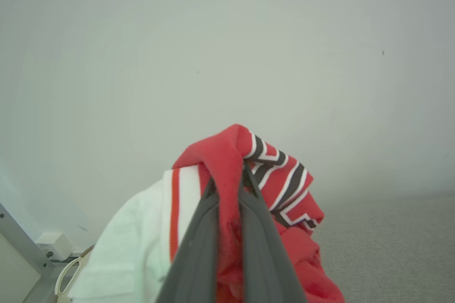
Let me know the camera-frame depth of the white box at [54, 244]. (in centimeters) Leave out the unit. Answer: 60.8
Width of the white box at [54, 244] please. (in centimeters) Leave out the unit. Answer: 10.2
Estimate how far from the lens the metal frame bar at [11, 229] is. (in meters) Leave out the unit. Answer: 0.556
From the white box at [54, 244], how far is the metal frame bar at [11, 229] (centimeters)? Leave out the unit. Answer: 11.7
